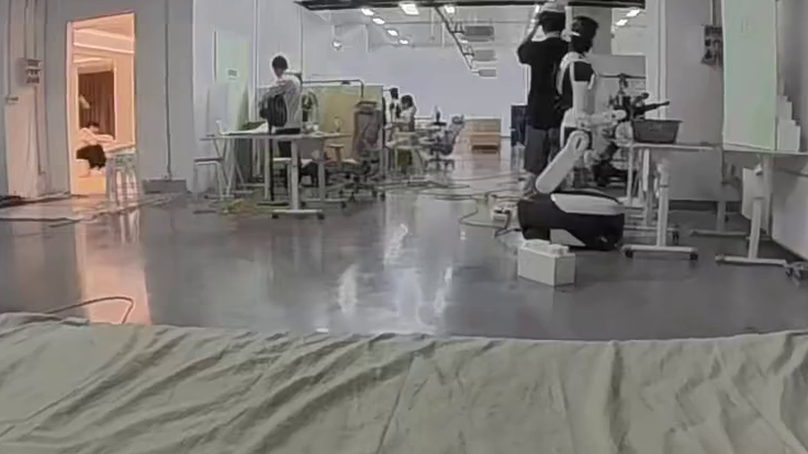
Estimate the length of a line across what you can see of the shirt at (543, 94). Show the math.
True size ≈ 64.8 cm
Edges: (543, 36), (543, 127)
Size in the image = 127 - 36 = 91 px
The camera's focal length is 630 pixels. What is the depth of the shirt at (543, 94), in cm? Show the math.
Distance = focal length × true size / size in the image = 630 × 64.8 / 91 = 448.6 cm
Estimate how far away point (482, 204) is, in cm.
583.2
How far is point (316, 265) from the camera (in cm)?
387.5
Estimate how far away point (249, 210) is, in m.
5.85
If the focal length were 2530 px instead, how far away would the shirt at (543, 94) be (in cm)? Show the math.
Distance = focal length × true size / size in the image = 2530 × 64.8 / 91 = 1801.6 cm
